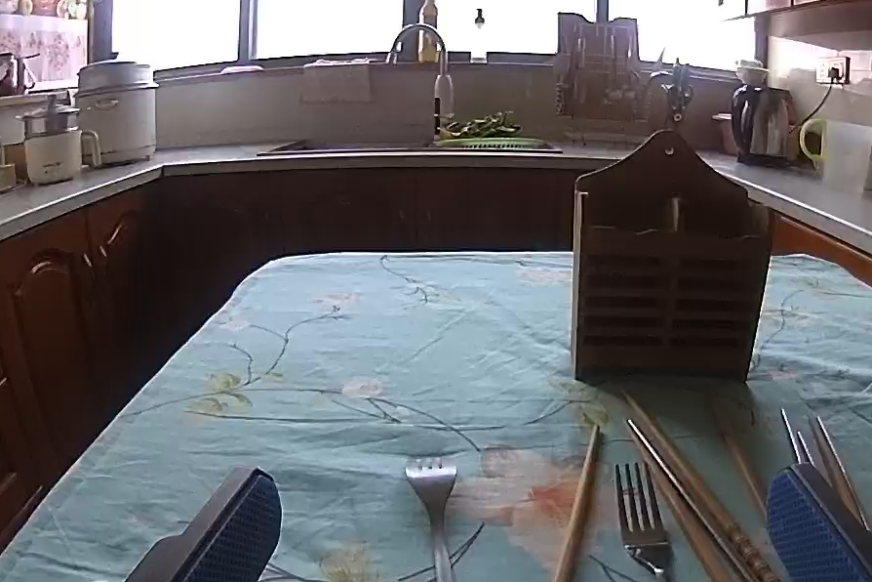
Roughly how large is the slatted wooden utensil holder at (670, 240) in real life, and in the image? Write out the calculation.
Real size ≈ 20.6 cm
Edges: (669, 373), (674, 132)
Size in pixels = sqrt((674 - 669)^2 + (373 - 132)^2) = 241 px
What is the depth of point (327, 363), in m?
0.49
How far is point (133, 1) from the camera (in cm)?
188.3
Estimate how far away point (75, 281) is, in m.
1.08
